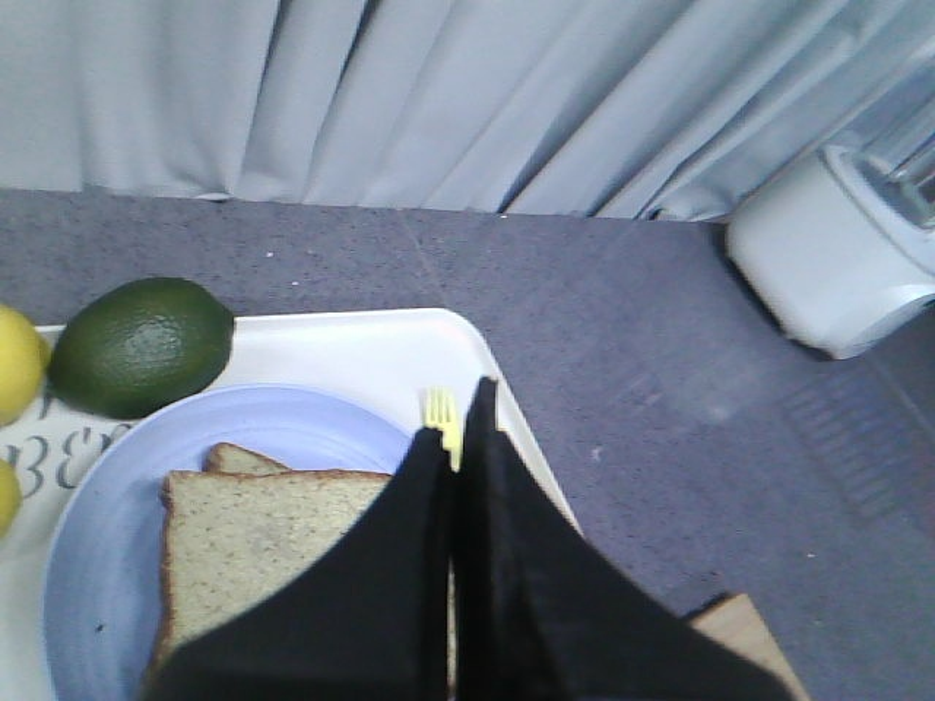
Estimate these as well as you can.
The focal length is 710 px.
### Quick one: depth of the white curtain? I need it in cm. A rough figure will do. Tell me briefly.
Roughly 63 centimetres from the viewpoint.

